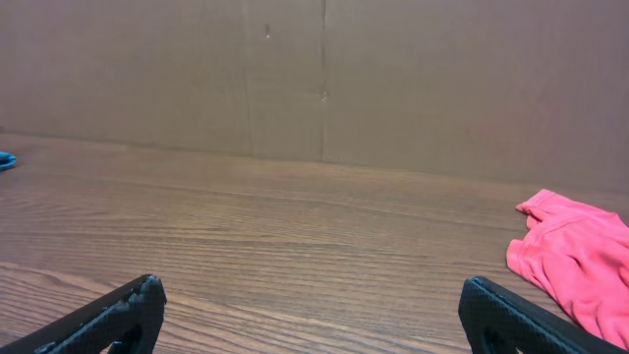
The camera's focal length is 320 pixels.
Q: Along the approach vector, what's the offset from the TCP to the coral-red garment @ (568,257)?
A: Still 8.8 in.
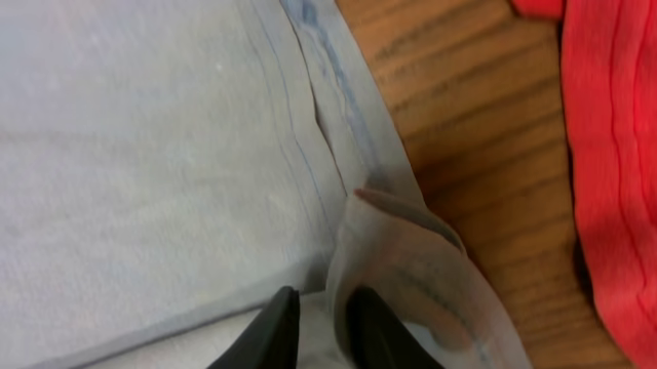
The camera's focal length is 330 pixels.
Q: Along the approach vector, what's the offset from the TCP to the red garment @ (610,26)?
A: Still 1.2 in.
